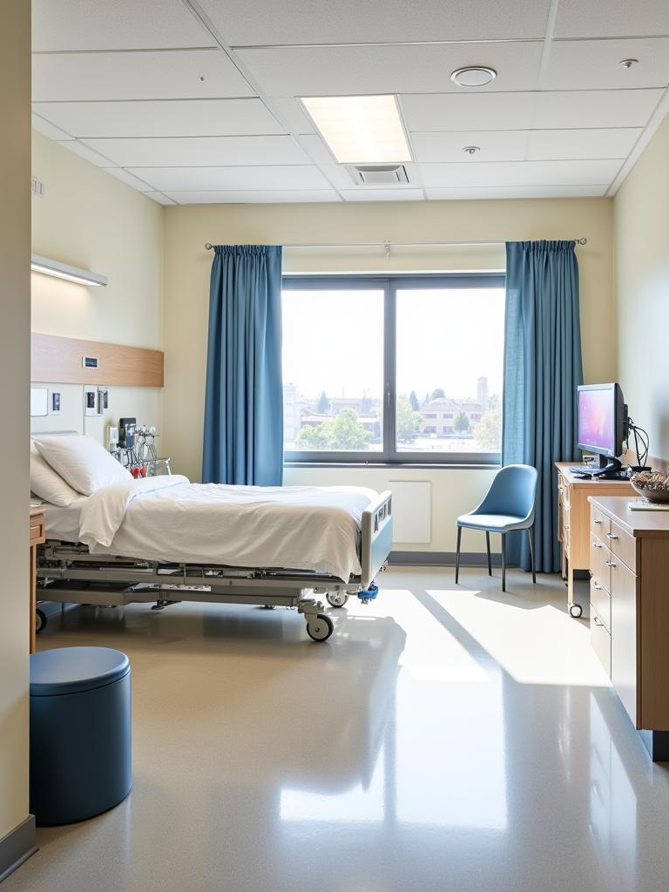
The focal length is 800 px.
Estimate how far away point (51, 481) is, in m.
4.395
